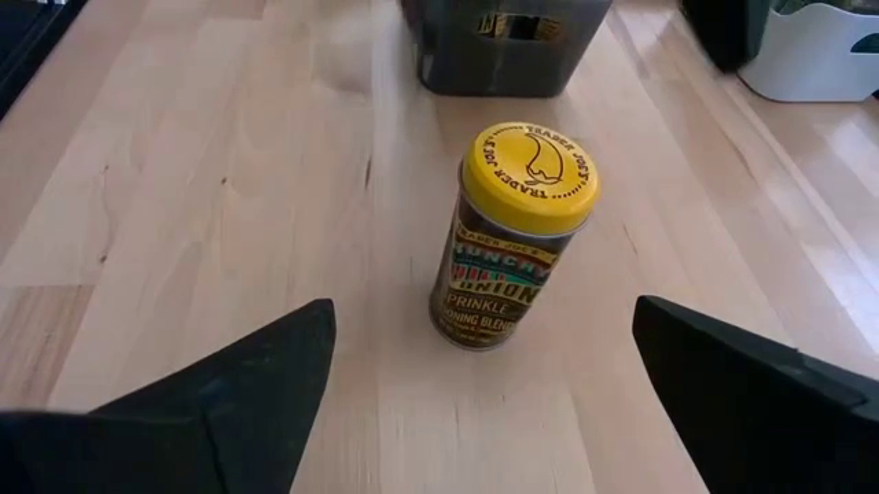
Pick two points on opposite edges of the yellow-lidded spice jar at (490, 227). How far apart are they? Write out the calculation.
True span ≈ 4.2 cm
Edge pixels: (456, 207), (554, 266)
Span in pixels = sqrt((554 - 456)^2 + (266 - 207)^2) = 114 px
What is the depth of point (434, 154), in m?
0.305
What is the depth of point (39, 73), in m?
0.303
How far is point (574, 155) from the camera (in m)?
0.158
